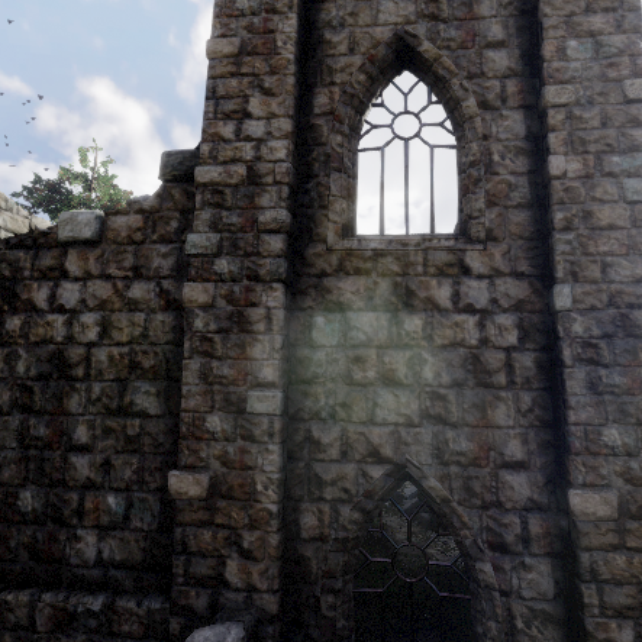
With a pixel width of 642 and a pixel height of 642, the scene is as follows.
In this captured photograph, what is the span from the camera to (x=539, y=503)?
537 cm

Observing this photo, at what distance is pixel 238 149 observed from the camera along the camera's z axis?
641 cm

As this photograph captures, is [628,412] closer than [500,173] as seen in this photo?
Yes

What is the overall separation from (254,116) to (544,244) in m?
4.30

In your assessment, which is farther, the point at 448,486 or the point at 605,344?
the point at 448,486

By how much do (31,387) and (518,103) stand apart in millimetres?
7840

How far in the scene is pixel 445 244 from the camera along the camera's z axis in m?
6.00

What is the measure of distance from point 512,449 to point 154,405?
4.67m

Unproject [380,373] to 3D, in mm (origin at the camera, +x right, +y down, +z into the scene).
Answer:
(782, 659, 5933)

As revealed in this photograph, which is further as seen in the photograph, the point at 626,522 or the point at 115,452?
the point at 115,452

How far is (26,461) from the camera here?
6.93 m

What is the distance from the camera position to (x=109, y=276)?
6.97 meters

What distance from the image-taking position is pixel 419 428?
574 centimetres

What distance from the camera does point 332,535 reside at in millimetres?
5813

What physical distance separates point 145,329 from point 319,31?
5.05 meters

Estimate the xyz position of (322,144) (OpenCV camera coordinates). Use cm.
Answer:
(4, -253, 652)

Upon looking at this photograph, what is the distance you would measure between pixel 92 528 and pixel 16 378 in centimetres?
234

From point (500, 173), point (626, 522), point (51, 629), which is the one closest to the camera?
point (626, 522)

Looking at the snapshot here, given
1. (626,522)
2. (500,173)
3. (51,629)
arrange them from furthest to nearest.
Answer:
(51,629)
(500,173)
(626,522)

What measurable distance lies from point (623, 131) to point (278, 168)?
4464mm

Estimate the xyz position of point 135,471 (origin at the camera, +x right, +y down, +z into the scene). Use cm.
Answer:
(-240, 196, 655)

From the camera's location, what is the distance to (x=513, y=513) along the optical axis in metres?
5.41

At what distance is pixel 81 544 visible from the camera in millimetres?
6615
